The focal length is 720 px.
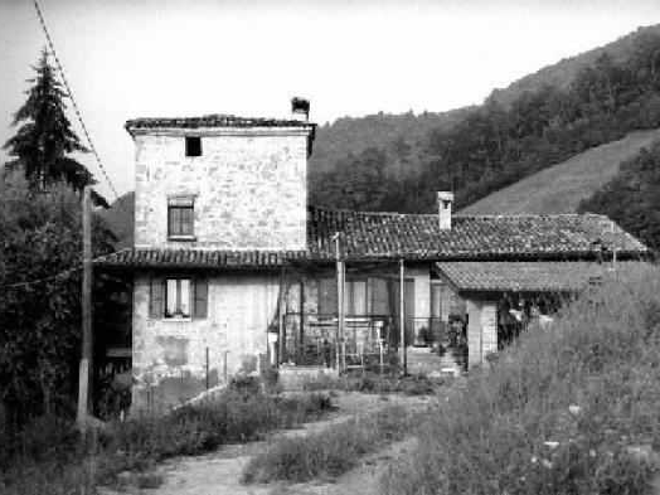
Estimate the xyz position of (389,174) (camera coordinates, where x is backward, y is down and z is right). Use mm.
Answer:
(-72419, -7325, 5992)

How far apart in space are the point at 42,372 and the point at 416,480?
14661mm

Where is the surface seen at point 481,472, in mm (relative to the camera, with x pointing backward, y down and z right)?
(-6559, 2041, 1373)

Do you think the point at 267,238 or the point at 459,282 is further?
the point at 267,238

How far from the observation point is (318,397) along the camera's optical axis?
41.2 ft

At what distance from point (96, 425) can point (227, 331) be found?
914 centimetres

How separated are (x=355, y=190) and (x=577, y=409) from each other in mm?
55619

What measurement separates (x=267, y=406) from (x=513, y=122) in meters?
72.2

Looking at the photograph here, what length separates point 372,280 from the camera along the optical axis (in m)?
21.1

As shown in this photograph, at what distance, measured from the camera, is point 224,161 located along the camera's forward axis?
21601 mm

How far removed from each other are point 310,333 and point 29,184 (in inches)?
508

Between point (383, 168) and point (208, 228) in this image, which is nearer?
point (208, 228)

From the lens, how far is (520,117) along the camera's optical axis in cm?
7941

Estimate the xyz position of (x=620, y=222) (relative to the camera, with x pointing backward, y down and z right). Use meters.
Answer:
(-39.18, -1.36, 15.62)

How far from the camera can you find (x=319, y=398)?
1248 cm

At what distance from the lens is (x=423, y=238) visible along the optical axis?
72.5 ft

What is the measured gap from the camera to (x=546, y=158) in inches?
2641

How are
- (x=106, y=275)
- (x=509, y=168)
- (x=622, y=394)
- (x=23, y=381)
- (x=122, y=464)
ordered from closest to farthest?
1. (x=622, y=394)
2. (x=122, y=464)
3. (x=23, y=381)
4. (x=106, y=275)
5. (x=509, y=168)

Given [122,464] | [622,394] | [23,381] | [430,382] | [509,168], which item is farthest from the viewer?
[509,168]

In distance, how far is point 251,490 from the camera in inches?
313

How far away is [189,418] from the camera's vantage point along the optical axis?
10865 mm

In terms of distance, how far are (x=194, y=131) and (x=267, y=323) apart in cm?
612

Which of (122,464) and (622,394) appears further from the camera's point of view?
(122,464)
